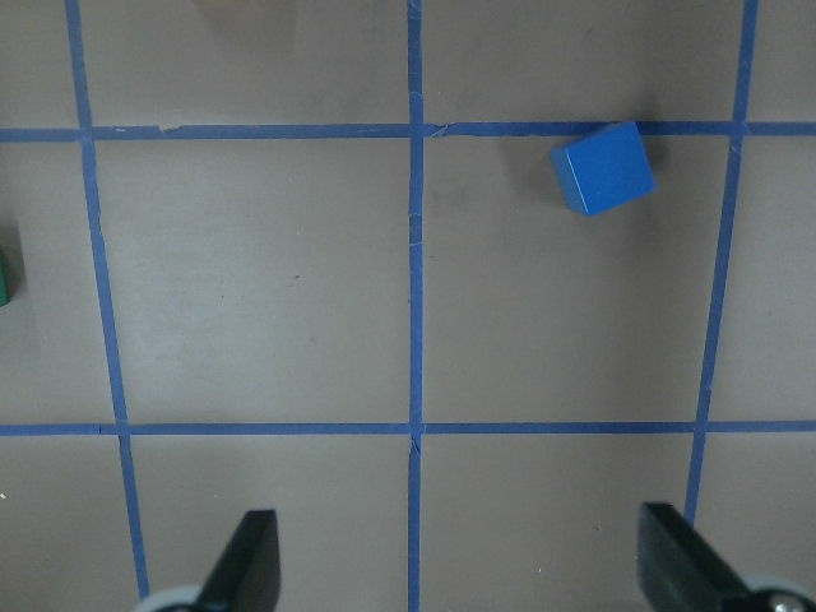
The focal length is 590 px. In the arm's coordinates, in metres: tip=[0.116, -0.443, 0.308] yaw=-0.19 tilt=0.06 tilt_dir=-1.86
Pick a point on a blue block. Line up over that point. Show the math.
Blue block: pixel (602, 171)
Going straight down, the gripper lands at: (428, 308)
Error right in the image ≈ 0.116 m
Error up in the image ≈ 0.102 m
Image right, in the arm's axes = (cos(yaw), sin(yaw)) = (cos(-0.19), sin(-0.19)) = (0.982, -0.189)
Image up, in the arm's axes = (-sin(yaw), cos(yaw)) = (0.189, 0.982)
Move = error right × image right + error up × image up = 0.116 × (0.982, -0.189) + 0.102 × (0.189, 0.982) = (0.133, 0.078) m
Target = tip + move = (0.116, -0.443) + (0.133, 0.078) = (0.249, -0.365) m
Length of the move = √(0.133² + 0.078²) = 0.154 m
Lined up before the move (within 0.02 m)? 0.154 ≥ 0.02, so no
